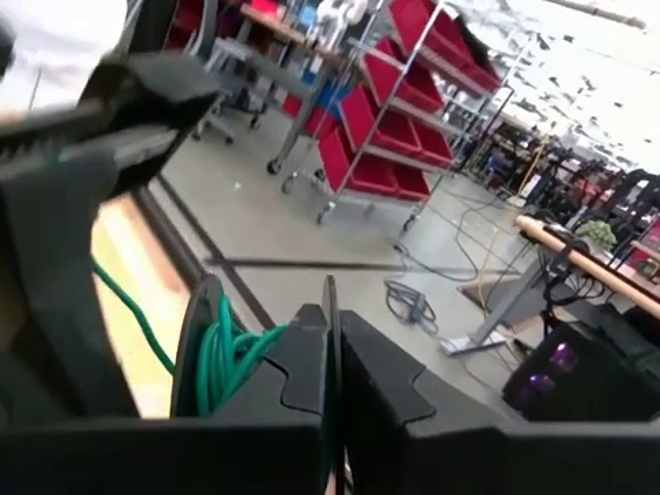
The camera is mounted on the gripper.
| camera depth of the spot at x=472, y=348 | 2540 mm. |
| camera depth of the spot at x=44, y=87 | 1535 mm. |
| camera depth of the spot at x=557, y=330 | 2173 mm. |
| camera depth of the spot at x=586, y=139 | 5100 mm. |
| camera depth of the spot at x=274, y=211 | 2875 mm. |
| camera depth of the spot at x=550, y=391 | 2146 mm. |
